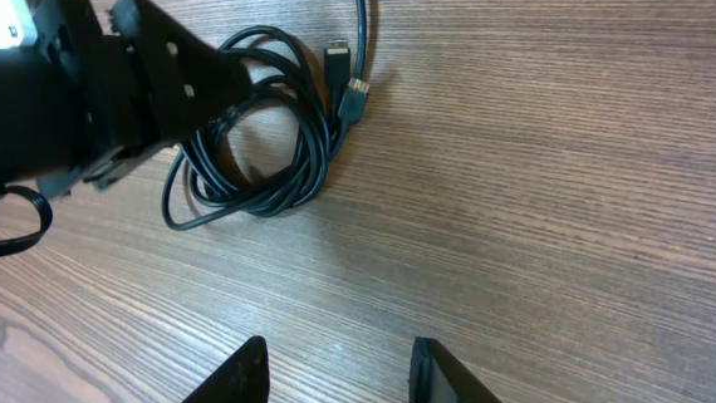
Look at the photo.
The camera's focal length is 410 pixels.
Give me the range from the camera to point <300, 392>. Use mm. About 296 millimeters.
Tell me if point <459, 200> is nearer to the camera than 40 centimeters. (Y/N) Y.
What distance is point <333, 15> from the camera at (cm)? About 27.2 centimeters.
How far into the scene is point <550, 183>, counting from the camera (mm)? About 224 millimeters.
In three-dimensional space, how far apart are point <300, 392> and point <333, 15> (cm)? About 26.7 centimeters.
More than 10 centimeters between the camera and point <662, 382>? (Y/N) Y.
